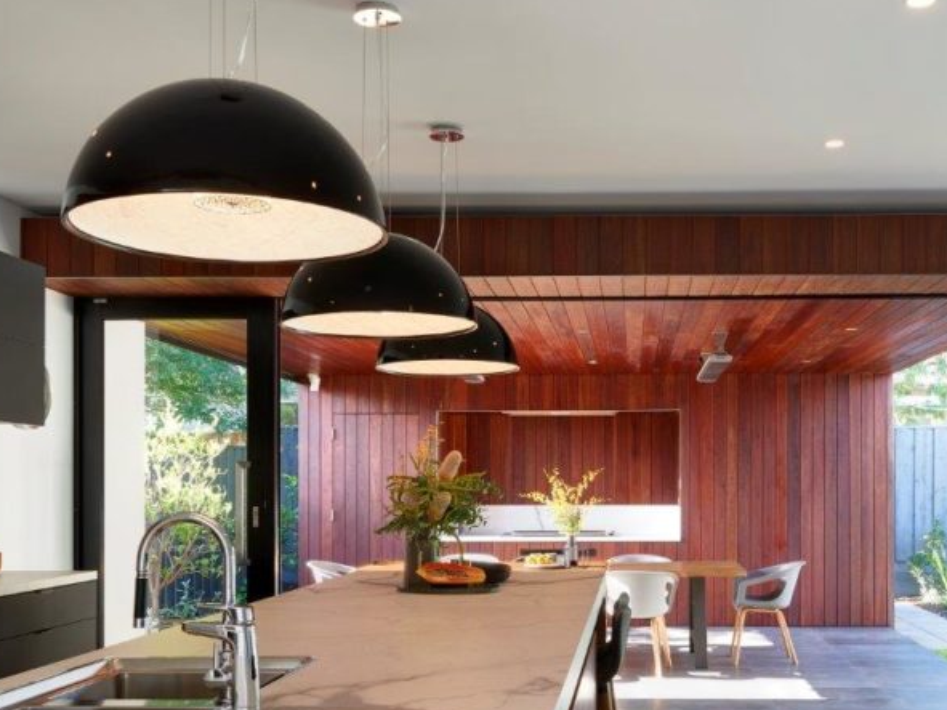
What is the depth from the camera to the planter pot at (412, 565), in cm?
380.1
